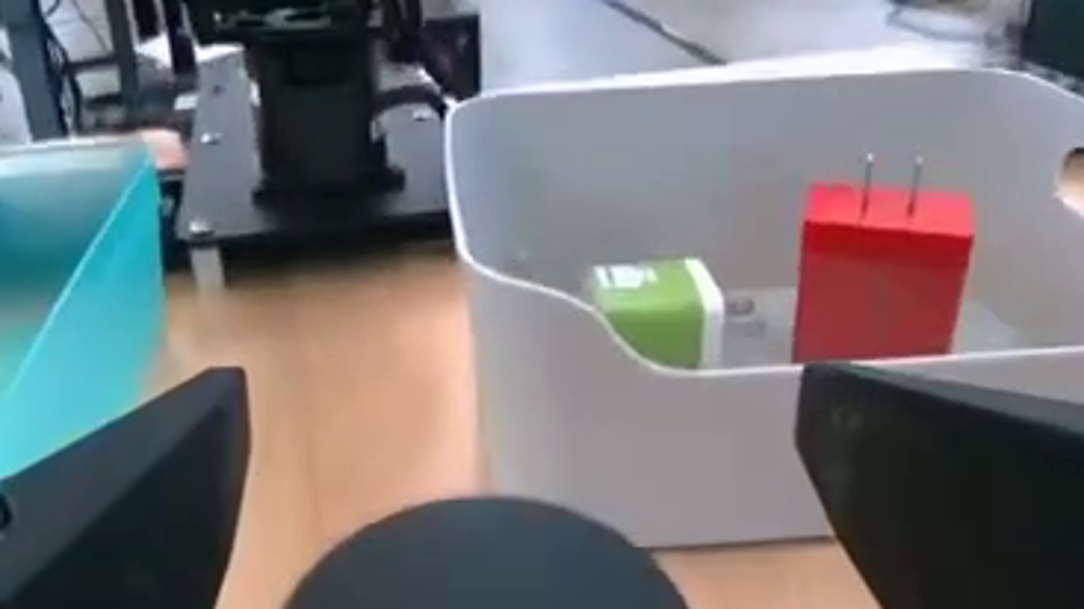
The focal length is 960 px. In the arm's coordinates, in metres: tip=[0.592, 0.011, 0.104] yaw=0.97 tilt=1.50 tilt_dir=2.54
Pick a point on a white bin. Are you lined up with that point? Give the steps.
White bin: pixel (686, 444)
Where the gripper would land if it went straight down: (542, 502)
Offset right in the image ≈ 0.041 m
Offset up in the image ≈ 0.094 m
Image right, in the arm's axes = (cos(yaw), sin(yaw)) = (cos(0.97), sin(0.97)) = (0.565, 0.825)
Image up, in the arm's axes = (-sin(yaw), cos(yaw)) = (-0.825, 0.565)
Move = offset right × image right + offset up × image up = 0.041 × (0.565, 0.825) + 0.094 × (-0.825, 0.565) = (-0.054, 0.087) m
Goal = tip + move = (0.592, 0.011) + (-0.054, 0.087) = (0.538, 0.098) m
Distance to move = √((-0.054)² + 0.087²) = 0.102 m
Lined up (within 0.02 m)? 0.102 ≥ 0.02, so no
